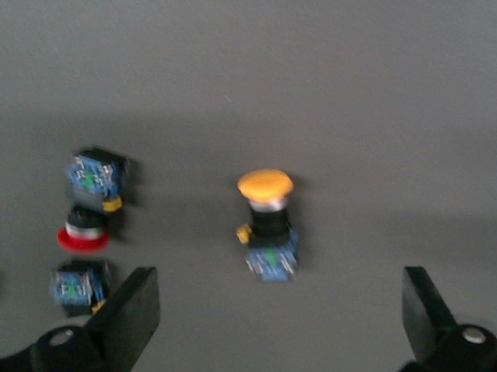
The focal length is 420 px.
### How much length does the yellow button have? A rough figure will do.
Probably 0.04 metres.

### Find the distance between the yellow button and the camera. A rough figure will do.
The camera is 0.32 metres from the yellow button.

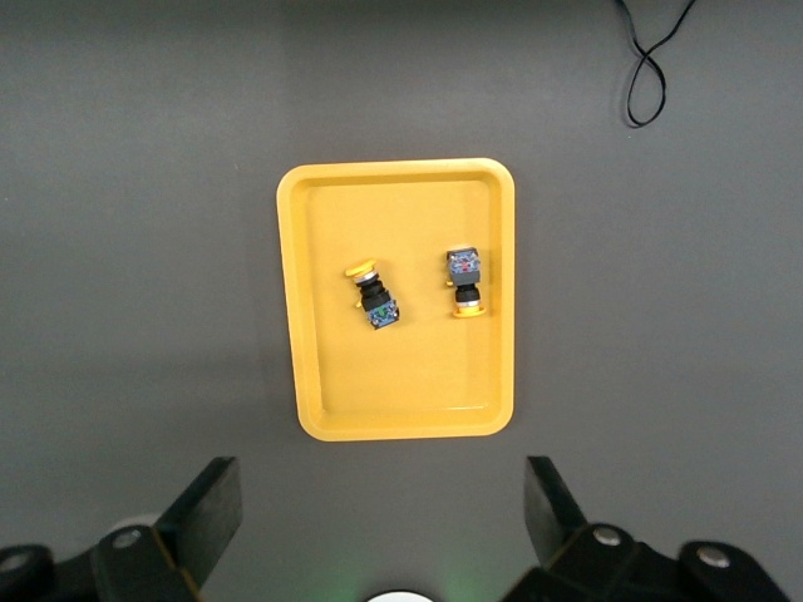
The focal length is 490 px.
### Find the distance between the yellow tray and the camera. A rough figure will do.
The camera is 0.62 metres from the yellow tray.

